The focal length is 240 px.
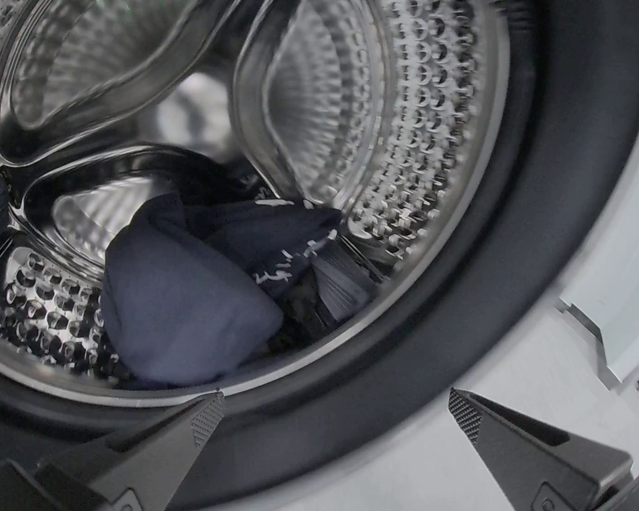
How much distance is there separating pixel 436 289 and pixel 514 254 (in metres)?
0.052

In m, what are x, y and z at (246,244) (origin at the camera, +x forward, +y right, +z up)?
(0.220, -0.068, 0.011)

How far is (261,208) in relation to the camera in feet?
0.779

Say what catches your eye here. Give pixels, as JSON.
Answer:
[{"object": "black door seal", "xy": [571, 198]}]

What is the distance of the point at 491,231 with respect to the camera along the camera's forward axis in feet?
0.372

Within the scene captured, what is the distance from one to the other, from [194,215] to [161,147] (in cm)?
9.7

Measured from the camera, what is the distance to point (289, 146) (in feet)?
0.919

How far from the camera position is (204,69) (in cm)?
18.3

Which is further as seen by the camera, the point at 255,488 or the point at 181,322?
the point at 181,322

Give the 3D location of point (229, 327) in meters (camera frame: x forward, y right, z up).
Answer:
(0.170, -0.069, -0.054)

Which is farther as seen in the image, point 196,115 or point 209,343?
point 196,115

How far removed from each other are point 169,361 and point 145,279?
0.062 m

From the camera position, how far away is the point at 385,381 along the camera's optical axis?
5.30 inches

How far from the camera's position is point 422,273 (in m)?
0.150

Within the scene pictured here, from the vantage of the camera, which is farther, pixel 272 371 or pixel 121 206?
pixel 121 206

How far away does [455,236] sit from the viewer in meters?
0.135

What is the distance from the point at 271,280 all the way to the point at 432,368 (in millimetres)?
162

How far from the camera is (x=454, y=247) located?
13.4cm
